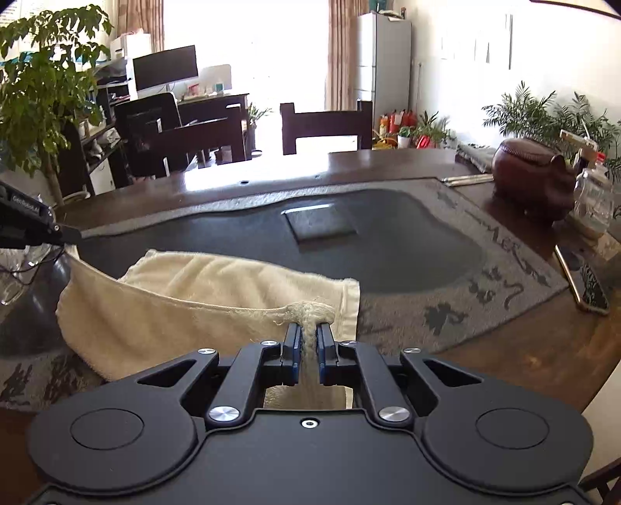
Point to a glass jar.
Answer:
(593, 201)

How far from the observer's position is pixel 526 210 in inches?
18.70

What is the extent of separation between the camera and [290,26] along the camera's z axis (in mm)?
2688

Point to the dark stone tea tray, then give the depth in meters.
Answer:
(387, 249), 0.386 meters

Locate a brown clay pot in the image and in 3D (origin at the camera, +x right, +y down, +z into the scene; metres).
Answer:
(531, 174), at (0.425, -0.161, 0.419)

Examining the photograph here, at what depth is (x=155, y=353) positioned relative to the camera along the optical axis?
190 mm

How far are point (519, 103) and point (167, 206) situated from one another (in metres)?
2.441

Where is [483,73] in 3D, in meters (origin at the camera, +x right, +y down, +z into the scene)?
(1.657, -1.760, 1.978)

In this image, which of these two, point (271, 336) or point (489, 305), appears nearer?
point (271, 336)

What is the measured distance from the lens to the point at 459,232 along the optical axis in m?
0.420

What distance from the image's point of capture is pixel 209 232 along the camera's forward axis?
1.404 feet

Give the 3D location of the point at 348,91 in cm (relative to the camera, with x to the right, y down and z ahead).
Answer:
(50.6, -219.1, 333.8)

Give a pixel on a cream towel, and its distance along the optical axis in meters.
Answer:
(201, 294), 0.311 meters

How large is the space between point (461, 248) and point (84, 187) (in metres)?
1.912

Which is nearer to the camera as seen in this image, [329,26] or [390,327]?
[390,327]

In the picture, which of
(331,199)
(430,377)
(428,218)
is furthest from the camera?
(331,199)

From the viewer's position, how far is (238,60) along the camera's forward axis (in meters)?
2.785

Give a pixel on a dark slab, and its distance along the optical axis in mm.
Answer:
(320,225), 435 mm

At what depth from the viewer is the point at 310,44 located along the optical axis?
2887 millimetres

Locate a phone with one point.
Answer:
(588,286)

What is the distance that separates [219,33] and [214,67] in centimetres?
82.4

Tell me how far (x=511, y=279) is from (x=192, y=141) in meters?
1.118

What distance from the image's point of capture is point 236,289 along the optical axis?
31.3cm
